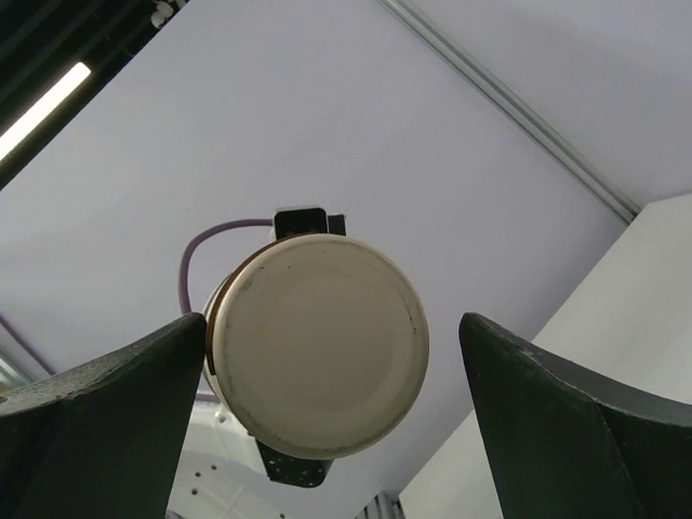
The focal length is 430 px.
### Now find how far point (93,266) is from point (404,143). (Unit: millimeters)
Roughly 662 mm in a straight line.

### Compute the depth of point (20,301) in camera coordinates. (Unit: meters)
The camera is 0.821 m from point (20,301).

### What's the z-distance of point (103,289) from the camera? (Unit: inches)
I'd say 32.5 in.

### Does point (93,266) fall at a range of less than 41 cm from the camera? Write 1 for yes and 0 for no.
0

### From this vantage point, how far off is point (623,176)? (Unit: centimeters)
Looks like 78.4 cm.

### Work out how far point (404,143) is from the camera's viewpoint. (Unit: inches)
The camera is 33.3 in from point (404,143).

